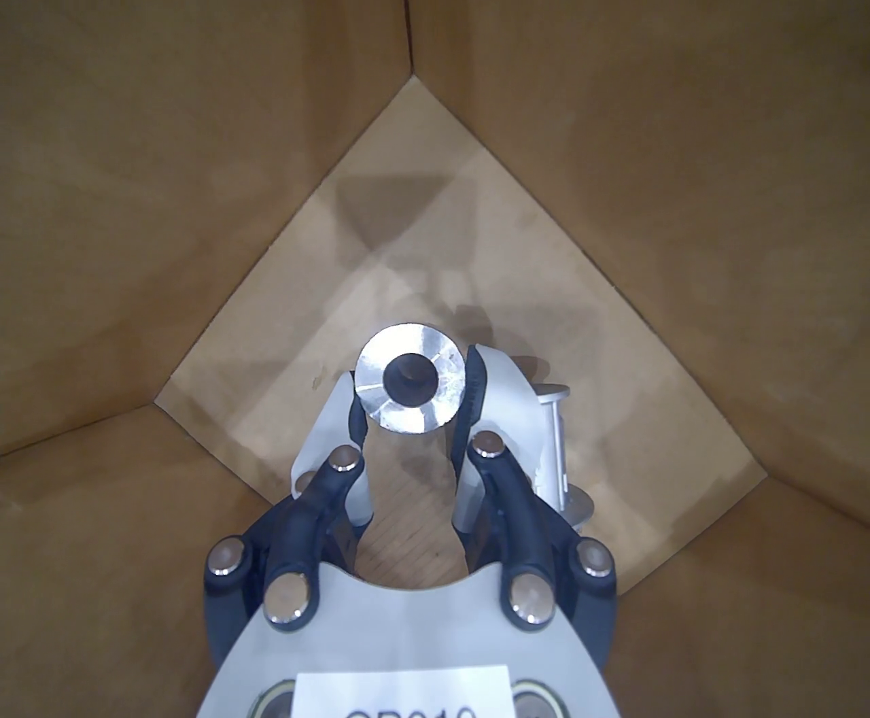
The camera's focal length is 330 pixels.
Query: Would a ruler show the metal spool located at <436, 360> as wider than 8 cm? (yes/no)
Result: No
Query: depth of the metal spool located at <436, 360>
(Unit: cm) Just the number.
Result: 11.3
